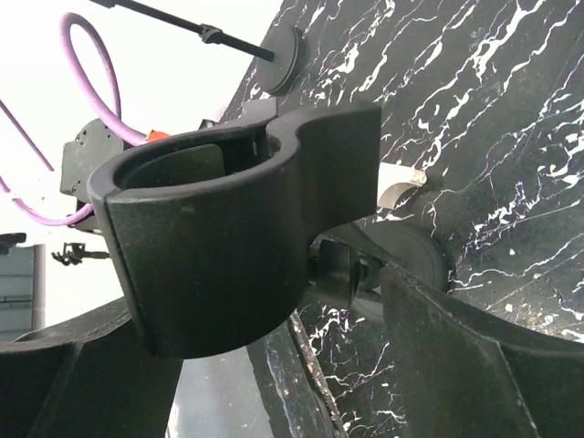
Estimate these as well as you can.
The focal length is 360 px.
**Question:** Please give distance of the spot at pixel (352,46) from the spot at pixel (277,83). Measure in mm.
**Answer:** 149 mm

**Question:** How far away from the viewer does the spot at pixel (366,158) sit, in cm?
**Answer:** 12.3 cm

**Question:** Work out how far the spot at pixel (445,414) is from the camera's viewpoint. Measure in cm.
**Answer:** 8.3 cm

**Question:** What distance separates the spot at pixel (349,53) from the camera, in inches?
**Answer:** 19.3 in

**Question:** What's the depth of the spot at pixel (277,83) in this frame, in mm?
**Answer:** 590 mm

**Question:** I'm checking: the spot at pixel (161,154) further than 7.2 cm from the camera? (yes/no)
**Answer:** yes

